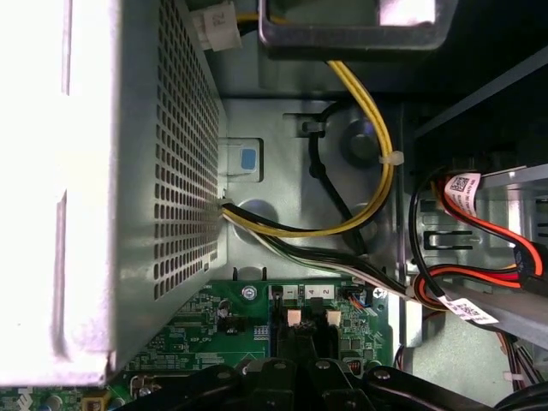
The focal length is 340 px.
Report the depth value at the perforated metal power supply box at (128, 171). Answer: 5.5 centimeters
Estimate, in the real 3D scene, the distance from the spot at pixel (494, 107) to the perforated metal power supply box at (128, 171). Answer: 13.6 centimeters
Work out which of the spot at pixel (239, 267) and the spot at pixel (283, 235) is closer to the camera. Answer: the spot at pixel (283, 235)
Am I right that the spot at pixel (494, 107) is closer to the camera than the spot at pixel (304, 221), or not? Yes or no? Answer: yes
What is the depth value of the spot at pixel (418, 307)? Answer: 19.8 centimeters
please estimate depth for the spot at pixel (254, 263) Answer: 20.1 centimeters
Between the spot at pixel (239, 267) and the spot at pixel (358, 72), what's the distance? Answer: 12.4 centimeters
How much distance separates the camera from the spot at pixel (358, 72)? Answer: 16.7 centimeters
